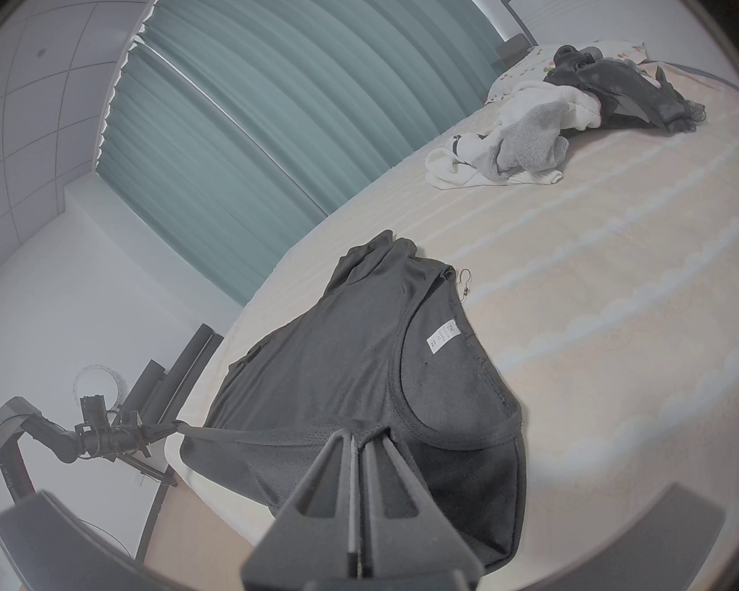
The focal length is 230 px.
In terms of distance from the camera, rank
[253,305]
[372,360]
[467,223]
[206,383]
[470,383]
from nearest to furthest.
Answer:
[470,383] → [372,360] → [467,223] → [206,383] → [253,305]

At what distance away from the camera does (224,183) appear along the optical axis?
157.6 cm

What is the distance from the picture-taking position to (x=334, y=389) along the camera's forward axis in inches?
9.34

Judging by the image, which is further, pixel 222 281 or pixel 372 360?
pixel 222 281

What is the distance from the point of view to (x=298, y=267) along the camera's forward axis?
0.877 metres

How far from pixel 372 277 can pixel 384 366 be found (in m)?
0.172

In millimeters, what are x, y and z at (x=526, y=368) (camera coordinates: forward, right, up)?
(134, 108, -47)

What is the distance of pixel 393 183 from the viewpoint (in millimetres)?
814

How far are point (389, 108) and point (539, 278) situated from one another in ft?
5.100

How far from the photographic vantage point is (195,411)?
0.547 m

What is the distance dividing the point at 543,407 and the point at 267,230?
83.44 inches

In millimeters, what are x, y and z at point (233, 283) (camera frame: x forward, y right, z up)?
(2312, -1534, 155)

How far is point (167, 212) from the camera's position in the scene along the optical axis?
5.650 ft

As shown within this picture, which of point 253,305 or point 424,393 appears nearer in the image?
point 424,393

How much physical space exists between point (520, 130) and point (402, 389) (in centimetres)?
33.5

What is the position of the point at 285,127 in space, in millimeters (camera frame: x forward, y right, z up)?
(1307, -551, 1169)

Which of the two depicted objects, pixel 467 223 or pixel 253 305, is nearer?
pixel 467 223

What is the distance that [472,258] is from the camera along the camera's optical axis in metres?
0.248

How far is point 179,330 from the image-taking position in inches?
73.54

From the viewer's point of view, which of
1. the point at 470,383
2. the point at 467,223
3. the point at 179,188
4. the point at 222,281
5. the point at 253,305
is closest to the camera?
the point at 470,383

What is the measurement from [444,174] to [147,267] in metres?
2.775

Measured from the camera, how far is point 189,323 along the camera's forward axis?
196.8 centimetres

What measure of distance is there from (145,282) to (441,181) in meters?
2.721
